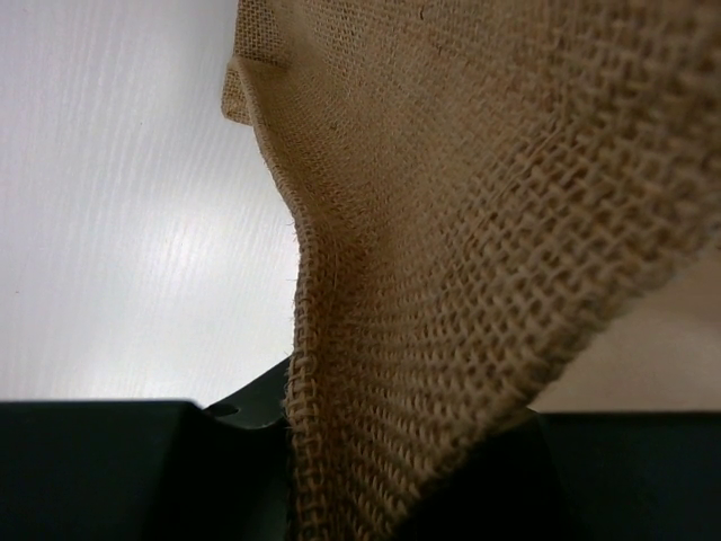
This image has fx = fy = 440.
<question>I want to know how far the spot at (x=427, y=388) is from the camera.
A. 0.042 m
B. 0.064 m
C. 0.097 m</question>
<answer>B. 0.064 m</answer>
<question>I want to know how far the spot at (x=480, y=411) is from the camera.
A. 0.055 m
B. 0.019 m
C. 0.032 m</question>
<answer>A. 0.055 m</answer>
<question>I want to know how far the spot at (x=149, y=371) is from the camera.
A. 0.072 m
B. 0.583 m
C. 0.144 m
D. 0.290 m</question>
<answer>D. 0.290 m</answer>
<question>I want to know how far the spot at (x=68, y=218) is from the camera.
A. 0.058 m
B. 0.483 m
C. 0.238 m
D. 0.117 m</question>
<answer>C. 0.238 m</answer>
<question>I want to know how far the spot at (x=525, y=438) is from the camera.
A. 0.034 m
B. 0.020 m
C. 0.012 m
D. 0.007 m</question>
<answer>A. 0.034 m</answer>
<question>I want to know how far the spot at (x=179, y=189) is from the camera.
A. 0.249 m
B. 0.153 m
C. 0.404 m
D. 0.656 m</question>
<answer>A. 0.249 m</answer>
